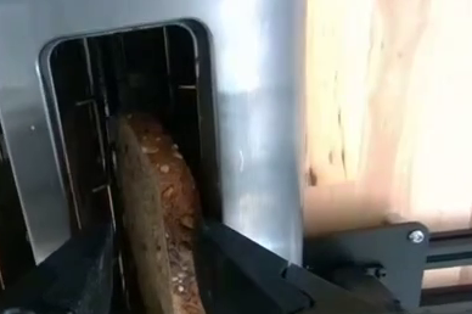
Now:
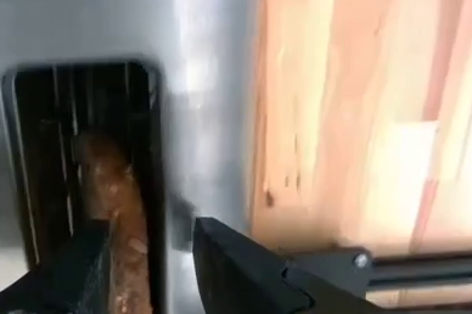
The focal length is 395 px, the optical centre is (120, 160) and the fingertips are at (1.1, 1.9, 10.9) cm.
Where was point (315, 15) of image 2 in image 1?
out of view
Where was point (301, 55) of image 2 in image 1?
[342, 21]
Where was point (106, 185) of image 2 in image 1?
[155, 164]
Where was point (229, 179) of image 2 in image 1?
[283, 161]
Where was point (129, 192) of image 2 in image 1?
[179, 170]
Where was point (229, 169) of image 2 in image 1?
[283, 150]
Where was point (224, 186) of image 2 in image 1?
[279, 169]
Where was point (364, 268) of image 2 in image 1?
[420, 244]
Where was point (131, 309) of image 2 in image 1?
[188, 288]
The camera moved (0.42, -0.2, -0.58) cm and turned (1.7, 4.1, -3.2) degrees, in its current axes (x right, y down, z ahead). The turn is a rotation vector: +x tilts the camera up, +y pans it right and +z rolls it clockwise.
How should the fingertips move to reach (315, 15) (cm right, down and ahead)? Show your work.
In image 1: out of view, so can't triangulate
Depth ≈ 25.8 cm
Right of the camera ≈ 12.9 cm
Down from the camera ≈ -9.6 cm
Offset = (right, down, depth) - fingertips = (12.9, -9.6, 25.8) - (1.1, 1.9, 10.9) = (11.8, -11.5, 14.9) cm
Between the fingers? no
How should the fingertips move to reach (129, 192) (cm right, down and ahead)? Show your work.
In image 1: (179, 170)
Lens distortion: small
Without the rotation = (179, 170) rotated by (-1.7, -4.1, 3.2) degrees = (149, 184)
Disparity in x = 149 - 129 = 20 px
Pixels from centre = 149 - 120 = 29 px
Depth = (focal length × move right - pixels from centre × move ahead) / disparity = (395 × 0.42 - 29 × (-0.58)) / 20 = (165.9 - (-16.82)) / 20 = 182.72 / 20 = 9.1 cm
Right of the camera = (x - centre x) × depth / focal length = (129 - 120) × 9.1 / 395 = 0.2 cm
Down from the camera = (y - centre y) × depth / focal length = (192 - 160) × 9.1 / 395 = 0.7 cm
Offset = (right, down, depth) - fingertips = (0.2, 0.7, 9.1) - (1.1, 1.9, 10.9) = (-0.9, -1.2, -1.8) cm
Between the fingers? maybe
